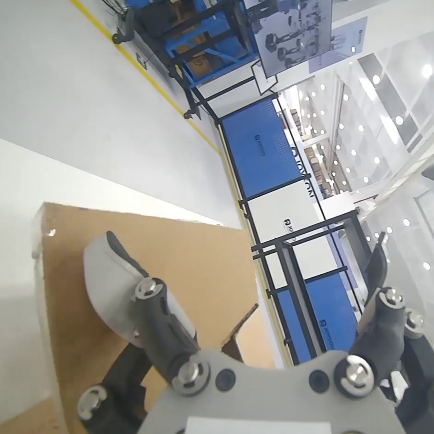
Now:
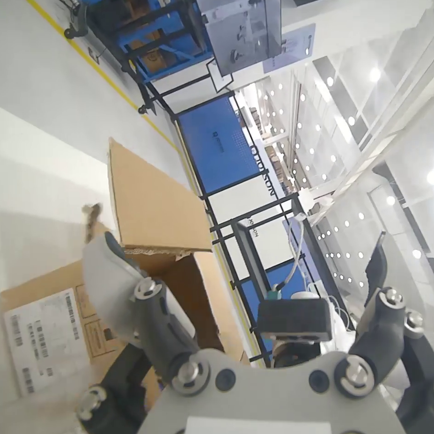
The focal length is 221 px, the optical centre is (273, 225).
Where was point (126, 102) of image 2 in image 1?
[172, 107]
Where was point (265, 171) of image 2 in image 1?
[307, 176]
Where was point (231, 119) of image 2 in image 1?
[274, 122]
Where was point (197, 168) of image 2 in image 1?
[238, 172]
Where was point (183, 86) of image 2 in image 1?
[228, 90]
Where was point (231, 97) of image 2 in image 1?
[275, 100]
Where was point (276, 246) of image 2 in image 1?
[316, 254]
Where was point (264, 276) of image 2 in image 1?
[309, 300]
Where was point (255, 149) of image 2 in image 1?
[295, 151]
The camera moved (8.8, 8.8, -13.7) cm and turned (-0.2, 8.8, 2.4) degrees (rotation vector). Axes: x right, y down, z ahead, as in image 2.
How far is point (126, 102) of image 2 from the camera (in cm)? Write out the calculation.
Same point in image 1: (172, 107)
Lens distortion: too large to triangulate
Estimated depth ≈ 222.9 cm
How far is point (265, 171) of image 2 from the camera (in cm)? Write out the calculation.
Same point in image 1: (307, 176)
Lens distortion: small
With the camera's turn undone = (307, 176) rotated by (0.2, -8.8, -2.4) degrees = (271, 175)
Parallax in x = 271 - 265 = 6 px, too small to triangulate
Estimated depth ≈ 346.4 cm
